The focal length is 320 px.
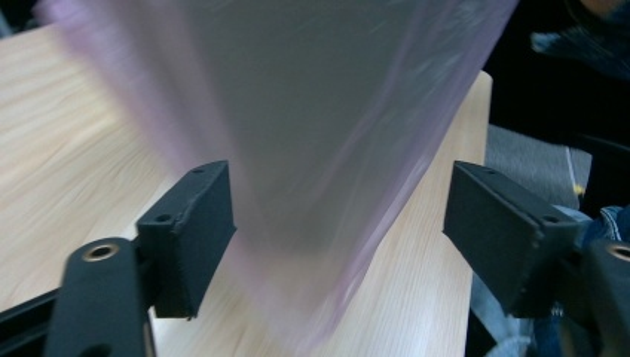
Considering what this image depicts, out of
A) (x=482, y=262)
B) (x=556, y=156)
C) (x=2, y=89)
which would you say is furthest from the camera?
(x=556, y=156)

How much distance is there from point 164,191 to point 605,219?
1.264 ft

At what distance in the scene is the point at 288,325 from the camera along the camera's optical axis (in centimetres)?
19.5

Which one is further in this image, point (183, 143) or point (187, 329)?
point (183, 143)

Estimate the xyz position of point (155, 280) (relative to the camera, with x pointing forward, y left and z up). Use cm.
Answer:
(7.0, 3.5, -2.2)

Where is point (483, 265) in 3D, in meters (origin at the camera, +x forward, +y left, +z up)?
(0.088, -0.046, -0.024)

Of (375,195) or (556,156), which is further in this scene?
(556,156)

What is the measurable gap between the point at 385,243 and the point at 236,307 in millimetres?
115

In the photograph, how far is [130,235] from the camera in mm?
225

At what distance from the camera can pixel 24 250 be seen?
0.691 ft

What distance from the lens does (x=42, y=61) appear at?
383 millimetres

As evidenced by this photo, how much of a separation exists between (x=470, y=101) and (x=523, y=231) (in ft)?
1.278

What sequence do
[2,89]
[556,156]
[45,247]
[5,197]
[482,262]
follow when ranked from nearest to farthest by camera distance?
[482,262], [45,247], [5,197], [2,89], [556,156]

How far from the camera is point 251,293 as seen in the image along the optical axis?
0.206m

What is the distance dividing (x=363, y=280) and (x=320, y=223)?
0.185 feet

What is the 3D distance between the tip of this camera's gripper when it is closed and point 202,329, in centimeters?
13.3

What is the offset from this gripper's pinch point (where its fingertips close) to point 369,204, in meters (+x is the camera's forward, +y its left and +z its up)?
(0.158, -0.036, -0.014)

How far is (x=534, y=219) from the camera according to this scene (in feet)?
0.233

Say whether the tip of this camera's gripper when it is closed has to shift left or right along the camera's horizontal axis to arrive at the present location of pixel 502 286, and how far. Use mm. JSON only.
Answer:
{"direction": "right", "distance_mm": 37}

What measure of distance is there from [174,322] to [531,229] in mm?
191

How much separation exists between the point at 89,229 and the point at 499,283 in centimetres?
25.2

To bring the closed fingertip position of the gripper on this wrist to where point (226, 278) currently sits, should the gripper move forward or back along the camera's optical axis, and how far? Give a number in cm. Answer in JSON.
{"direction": "forward", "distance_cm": 9.8}

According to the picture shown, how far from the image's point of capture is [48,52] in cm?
39.9

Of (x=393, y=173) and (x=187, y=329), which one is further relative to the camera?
(x=393, y=173)

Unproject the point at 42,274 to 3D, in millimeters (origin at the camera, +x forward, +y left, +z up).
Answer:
(200, 171, -60)

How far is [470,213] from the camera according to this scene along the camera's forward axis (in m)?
0.092

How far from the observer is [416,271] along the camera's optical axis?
0.748 ft
